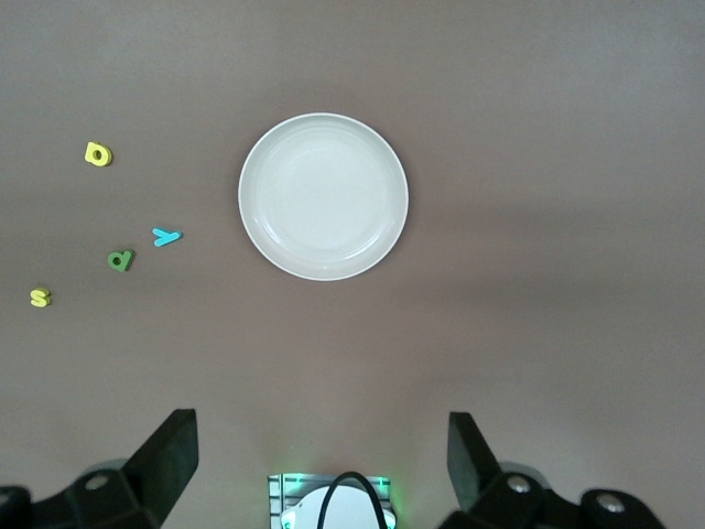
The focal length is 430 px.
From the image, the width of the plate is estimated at 20 cm.
